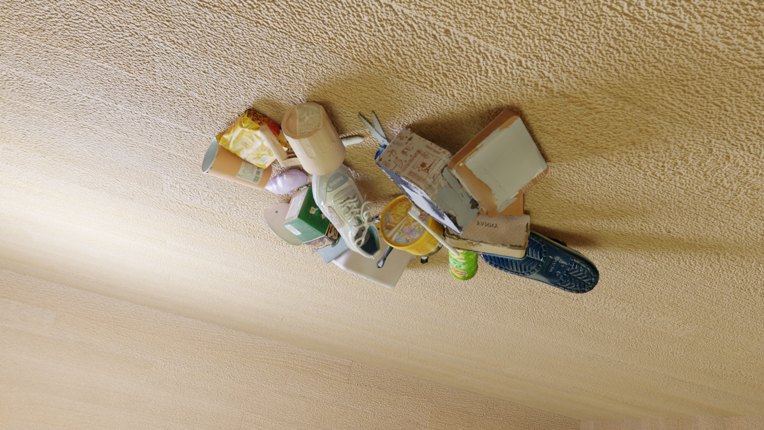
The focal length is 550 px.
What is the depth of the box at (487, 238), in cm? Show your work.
Edges: (444, 234), (529, 235)
Physical size: about 17.4 cm
Size in the image = sqrt((529 - 444)^2 + (235 - 234)^2) = 85 px
Distance from the camera = focal length * physical size / size in the image = 550 * 17.4 / 85 = 112.6 cm
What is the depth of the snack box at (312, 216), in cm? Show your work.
Edges: (299, 189), (332, 244)
Physical size: about 14.2 cm
Size in the image = sqrt((332 - 299)^2 + (244 - 189)^2) = 64 px
Distance from the camera = focal length * physical size / size in the image = 550 * 14.2 / 64 = 122.0 cm
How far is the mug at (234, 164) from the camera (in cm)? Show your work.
Edges: (205, 153), (266, 183)
Physical size: about 13.7 cm
Size in the image = sqrt((266 - 205)^2 + (183 - 153)^2) = 68 px
Distance from the camera = focal length * physical size / size in the image = 550 * 13.7 / 68 = 110.8 cm
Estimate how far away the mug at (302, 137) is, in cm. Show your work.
Edges: (291, 108), (330, 173)
Physical size: about 13.1 cm
Size in the image = sqrt((330 - 291)^2 + (173 - 108)^2) = 76 px
Distance from the camera = focal length * physical size / size in the image = 550 * 13.1 / 76 = 94.8 cm
